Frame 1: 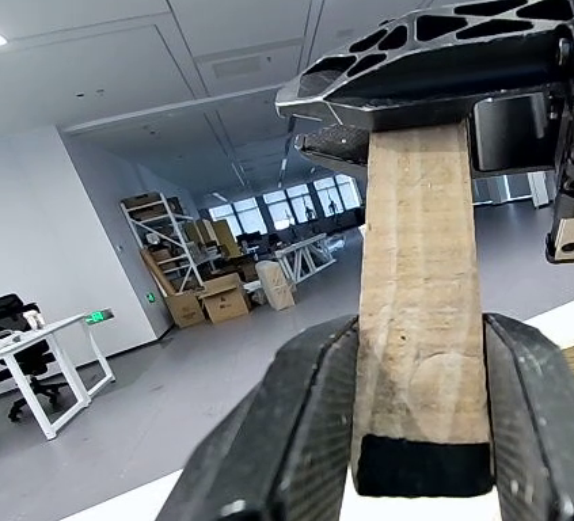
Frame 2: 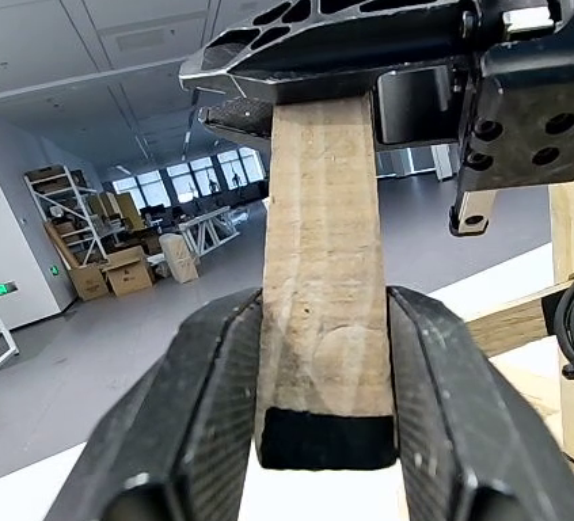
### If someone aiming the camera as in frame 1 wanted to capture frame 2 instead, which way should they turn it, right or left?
right

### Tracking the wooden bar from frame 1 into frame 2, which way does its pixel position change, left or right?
left

